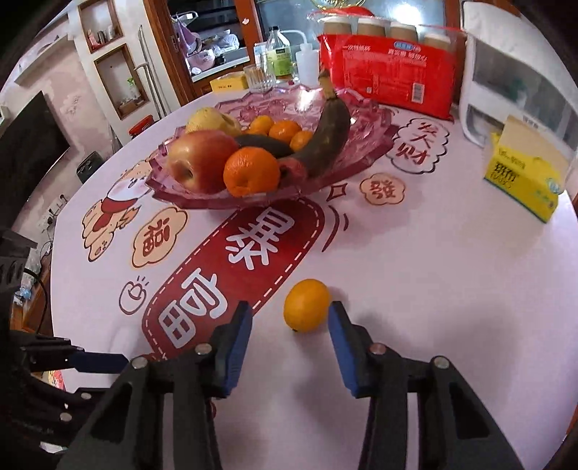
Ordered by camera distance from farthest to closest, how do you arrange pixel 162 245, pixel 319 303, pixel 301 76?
pixel 301 76 > pixel 162 245 > pixel 319 303

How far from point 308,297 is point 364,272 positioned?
6.0 cm

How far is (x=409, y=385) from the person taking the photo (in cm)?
6.5

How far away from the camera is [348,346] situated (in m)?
0.082

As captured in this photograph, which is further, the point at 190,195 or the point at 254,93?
the point at 254,93

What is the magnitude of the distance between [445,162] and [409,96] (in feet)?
0.639

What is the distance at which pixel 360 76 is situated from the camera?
325mm

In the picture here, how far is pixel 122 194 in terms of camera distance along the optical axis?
0.318 meters

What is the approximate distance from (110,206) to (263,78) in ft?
1.647

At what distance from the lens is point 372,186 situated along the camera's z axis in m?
0.224

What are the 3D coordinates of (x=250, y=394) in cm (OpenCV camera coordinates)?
(-2.8, 10.4, 13.1)

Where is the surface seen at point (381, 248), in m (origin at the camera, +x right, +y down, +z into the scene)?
(0.080, 0.000, 0.181)

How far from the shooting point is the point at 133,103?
1110 mm

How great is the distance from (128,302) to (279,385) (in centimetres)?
18.0

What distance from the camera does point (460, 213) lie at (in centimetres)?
18.7

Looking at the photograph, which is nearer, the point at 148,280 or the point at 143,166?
the point at 148,280

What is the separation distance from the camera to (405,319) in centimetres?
14.4
